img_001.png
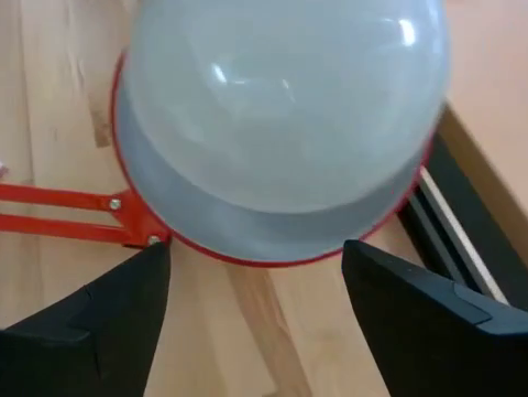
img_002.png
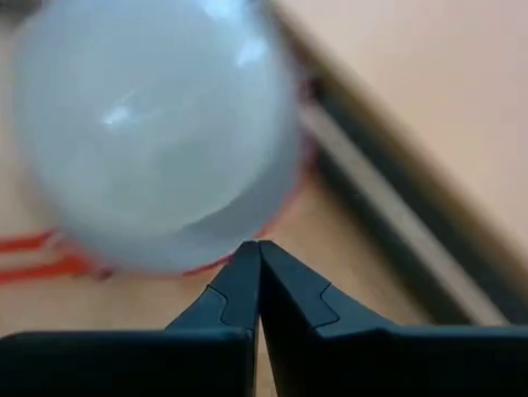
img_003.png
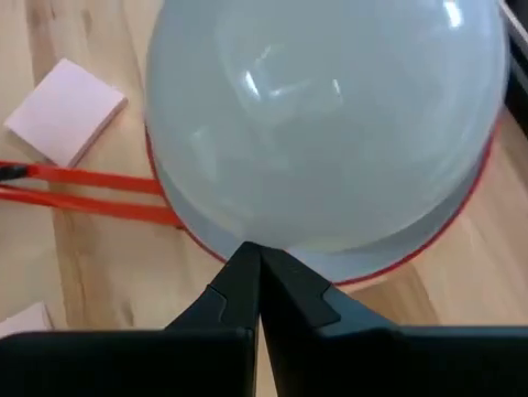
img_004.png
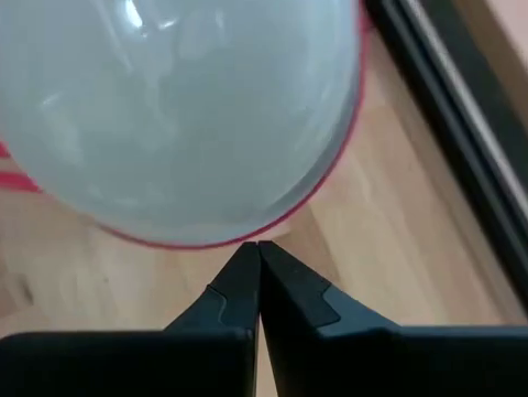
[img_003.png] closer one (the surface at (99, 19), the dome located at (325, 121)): the dome located at (325, 121)
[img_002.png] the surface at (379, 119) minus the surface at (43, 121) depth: 21.4 centimeters
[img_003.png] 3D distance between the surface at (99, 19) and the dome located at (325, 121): 31.0 centimeters
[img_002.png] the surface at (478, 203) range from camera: 28.5 centimeters
